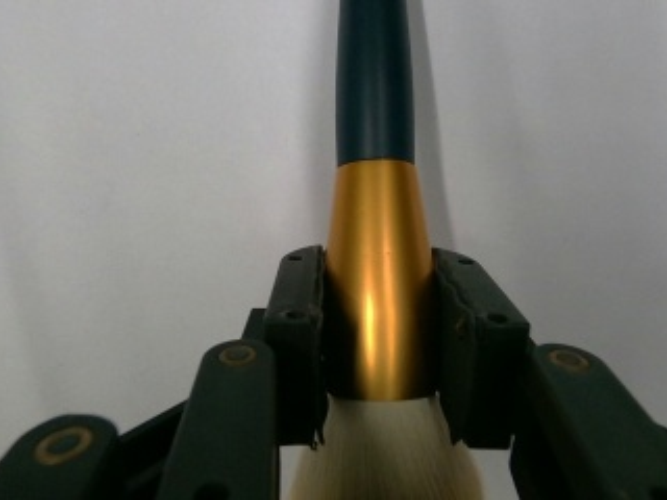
**I'm trying to tell which is farther from the camera, pixel 593,153 or pixel 461,319.**
pixel 593,153

**camera to pixel 476,365 distance pls
I need it in cm. Leave out the unit.**
6.9

**Report the depth value at pixel 46,251. I need it in cm. Leave out the unit.**
12.5

**Pixel 165,194 is how far from the camera (cm)? Leave out the unit.**
12.4

**What depth does the camera see pixel 174,248 at (cm)? Leave out the unit.**
12.5

**I want to know how far pixel 109,115 is from the camera. I need it in cm. Leave out the unit.**
12.1

